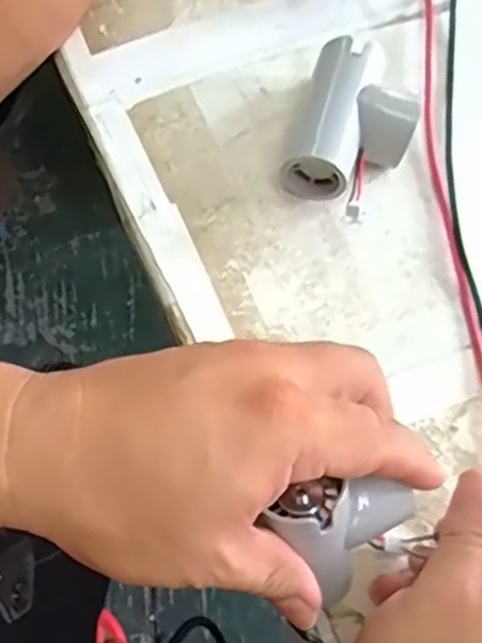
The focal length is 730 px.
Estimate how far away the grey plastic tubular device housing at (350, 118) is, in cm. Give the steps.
Opposite edges: (372, 44), (312, 199)
True span: about 8.4 cm
Apparent span = sqrt((372 - 312)^2 + (199 - 44)^2) = 166 px
Depth = focal length * true span / apparent span = 730 * 8.4 / 166 = 36.9 cm
